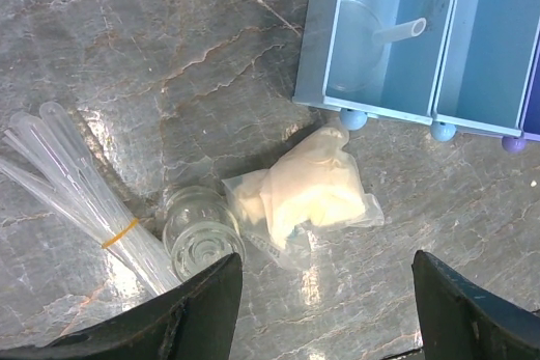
Prompt: In this picture, the jar at (200, 232) is left of the gripper or right?
Response: left

Prompt: Does the tubes at (72, 192) lie left or right of the jaws?
Response: left

Prompt: Compute the distance from the fingertips to the funnel at (384, 36). In millimeters, please.
Response: 158 millimeters

Prompt: Need depth of the jar at (200, 232) from the camera. In millimeters, please.
Response: 210 millimeters

